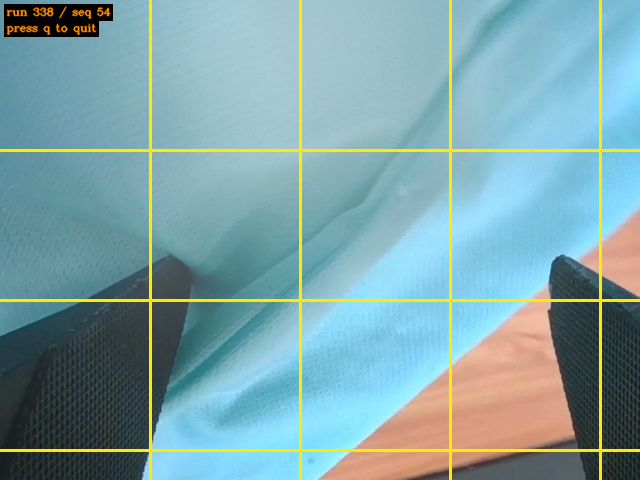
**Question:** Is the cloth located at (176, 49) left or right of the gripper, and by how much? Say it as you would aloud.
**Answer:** left thirty-five millimetres

